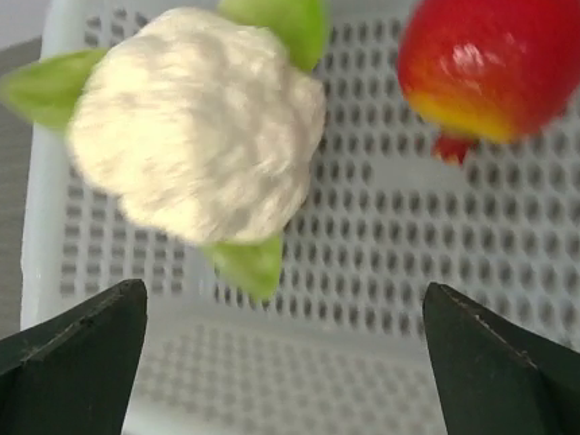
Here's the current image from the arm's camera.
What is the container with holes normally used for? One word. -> Storage
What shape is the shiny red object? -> Roughly round, with a small nub
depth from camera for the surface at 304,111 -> About 24.3 centimeters
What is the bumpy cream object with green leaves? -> It is a toy cauliflower.
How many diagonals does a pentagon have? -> A pentagon has five diagonals.
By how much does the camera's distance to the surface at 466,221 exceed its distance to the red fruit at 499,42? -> About 7.4 centimeters
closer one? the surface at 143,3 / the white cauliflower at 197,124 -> The white cauliflower at 197,124
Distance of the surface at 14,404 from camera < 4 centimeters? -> No
